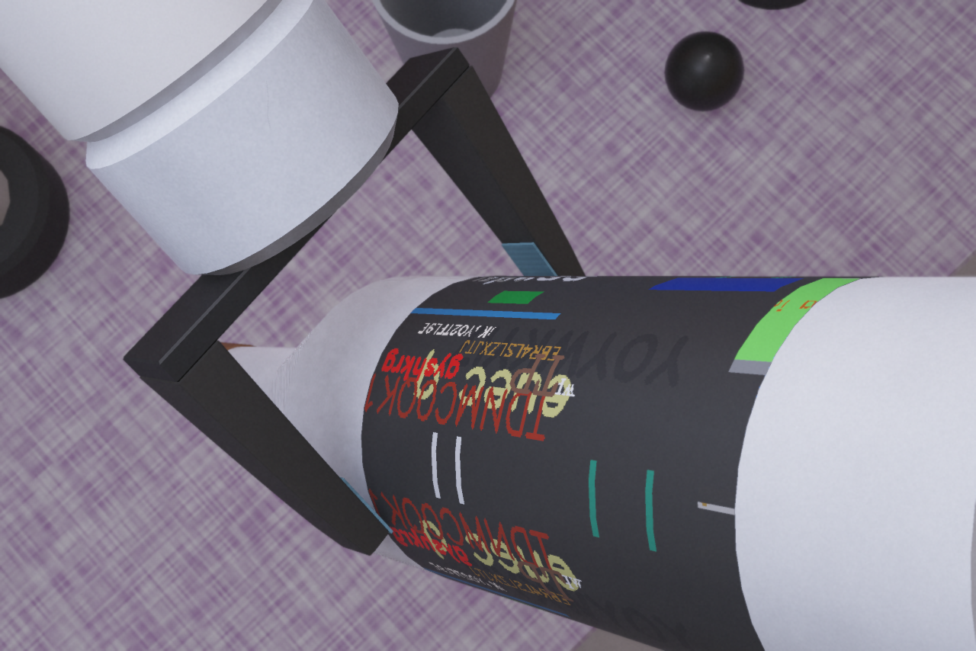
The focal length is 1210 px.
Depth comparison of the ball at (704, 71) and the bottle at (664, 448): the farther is the ball.
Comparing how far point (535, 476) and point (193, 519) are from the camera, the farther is point (193, 519).
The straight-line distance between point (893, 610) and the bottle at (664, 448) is 1.9 inches.
